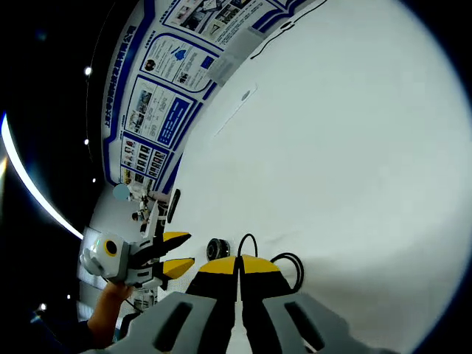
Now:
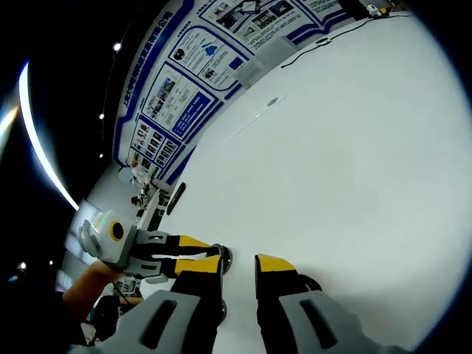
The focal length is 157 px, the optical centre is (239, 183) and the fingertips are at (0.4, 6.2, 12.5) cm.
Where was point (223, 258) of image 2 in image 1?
[222, 251]
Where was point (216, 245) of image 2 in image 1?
[213, 239]
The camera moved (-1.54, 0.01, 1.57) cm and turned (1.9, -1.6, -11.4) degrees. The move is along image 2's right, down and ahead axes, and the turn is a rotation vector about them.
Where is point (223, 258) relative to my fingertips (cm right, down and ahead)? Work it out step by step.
Same point in image 1: (222, 251)
Lens distortion: small
Without the rotation = (222, 251) rotated by (-1.9, 1.6, 11.4) degrees = (212, 253)
Shift in x = 212 - 223 = -11 px
Pixels from centre = 212 - 239 = -27 px
Depth = (focal length × move right - pixels from centre × move ahead) / shift = (157 × (-1.54) - (-27) × 1.57) / (-11) = (-241.78 - (-42.39)) / (-11) = -199.39 / (-11) = 18.1 cm
Right of the camera ≈ -2.0 cm
Down from the camera ≈ 9.5 cm
From the fingertips = (right, down, depth) - fingertips = (-2.0, 9.5, 18.1) - (0.4, 6.2, 12.5) = (-2.4, 3.3, 5.6) cm
Would the fingertips close on that exact spot? no
